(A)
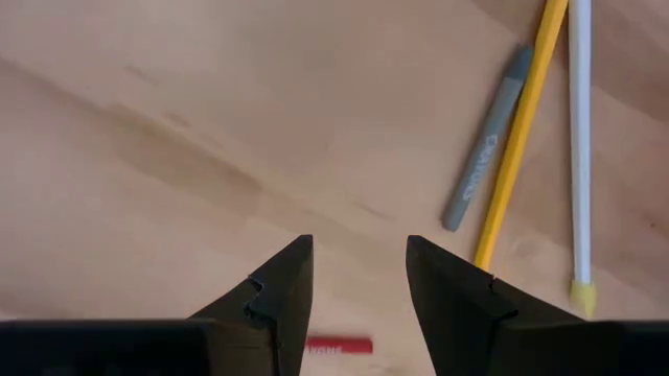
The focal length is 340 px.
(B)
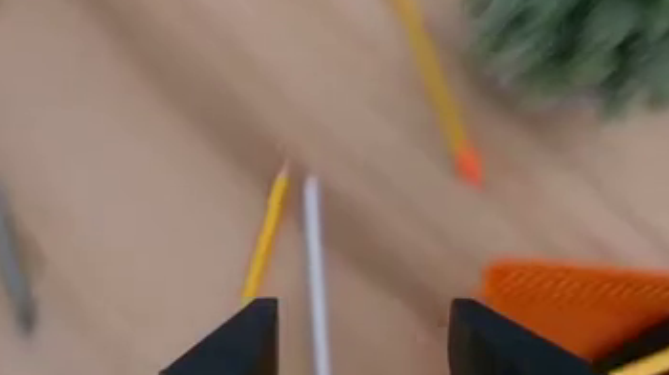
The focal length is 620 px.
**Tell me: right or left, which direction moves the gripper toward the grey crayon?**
left

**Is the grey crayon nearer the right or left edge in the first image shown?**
right

